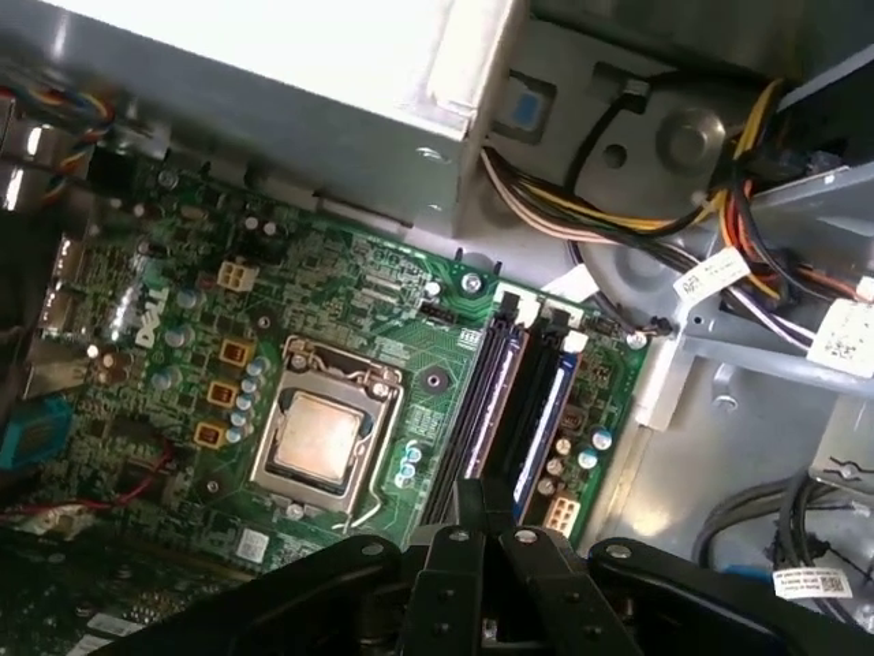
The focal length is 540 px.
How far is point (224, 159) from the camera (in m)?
0.22
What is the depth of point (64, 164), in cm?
18.8
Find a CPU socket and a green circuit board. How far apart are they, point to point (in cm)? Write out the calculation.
CPU socket: at (337, 397), depth ≈ 22.3 cm
Green circuit board: at (344, 287), depth ≈ 22.4 cm
Offset in the image plane ≈ 4.5 cm
Depth offset = 22.4 − 22.3 = 0.1 cm
Distance = √(offset in the image plane² + depth offset²) = √(4.5² + 0.1²) = 4.5 cm
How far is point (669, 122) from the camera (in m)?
0.23
